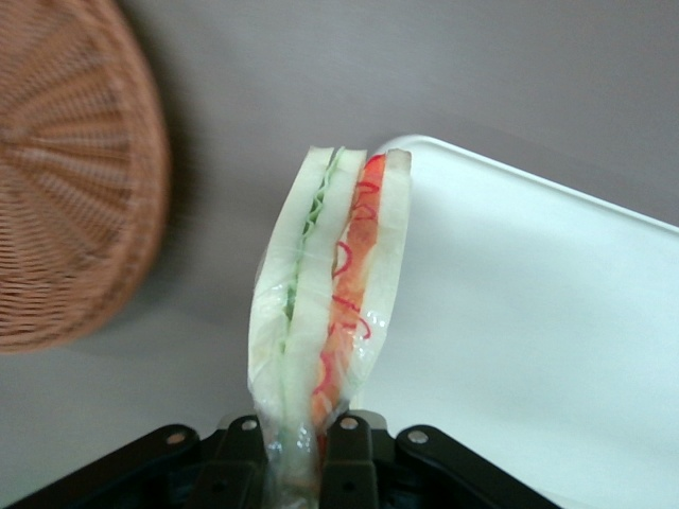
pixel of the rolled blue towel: no rolled blue towel in view
